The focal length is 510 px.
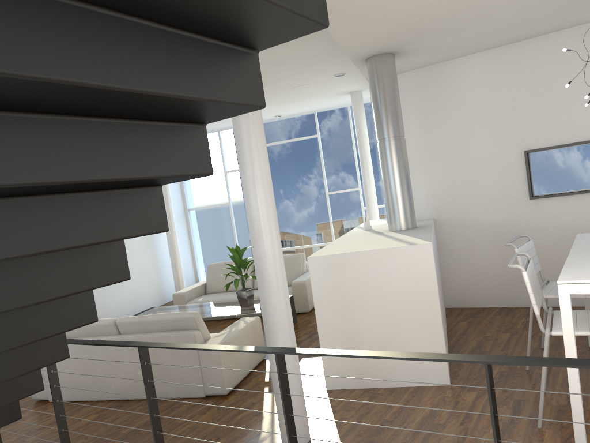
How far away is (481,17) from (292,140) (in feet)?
14.6

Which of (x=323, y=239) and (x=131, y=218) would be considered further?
(x=323, y=239)

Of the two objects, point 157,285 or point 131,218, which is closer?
point 131,218

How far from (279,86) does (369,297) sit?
3114 millimetres

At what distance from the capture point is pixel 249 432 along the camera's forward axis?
9.04ft

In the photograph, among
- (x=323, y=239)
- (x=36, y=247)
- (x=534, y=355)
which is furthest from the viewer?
(x=323, y=239)

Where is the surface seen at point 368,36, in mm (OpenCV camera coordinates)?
(488, -1314, 3390)

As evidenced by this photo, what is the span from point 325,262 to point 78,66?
2252 mm

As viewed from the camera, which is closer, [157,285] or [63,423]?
[63,423]

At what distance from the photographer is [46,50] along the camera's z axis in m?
0.95

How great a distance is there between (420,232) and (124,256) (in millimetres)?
2255

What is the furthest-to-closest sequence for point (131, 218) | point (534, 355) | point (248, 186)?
point (534, 355), point (248, 186), point (131, 218)

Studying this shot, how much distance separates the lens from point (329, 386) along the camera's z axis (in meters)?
3.19

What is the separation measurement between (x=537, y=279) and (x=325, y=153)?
204 inches

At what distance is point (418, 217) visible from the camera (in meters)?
4.78

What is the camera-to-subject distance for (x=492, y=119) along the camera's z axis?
4324 millimetres

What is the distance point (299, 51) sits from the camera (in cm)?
421

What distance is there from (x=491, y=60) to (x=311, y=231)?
156 inches

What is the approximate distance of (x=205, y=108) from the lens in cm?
141

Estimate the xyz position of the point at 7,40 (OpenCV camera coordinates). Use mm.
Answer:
(-499, -337, 888)

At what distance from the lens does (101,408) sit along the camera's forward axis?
3460mm

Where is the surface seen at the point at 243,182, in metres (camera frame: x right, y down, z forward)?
(-0.25, -0.25, 2.46)

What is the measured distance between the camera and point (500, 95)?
14.0ft
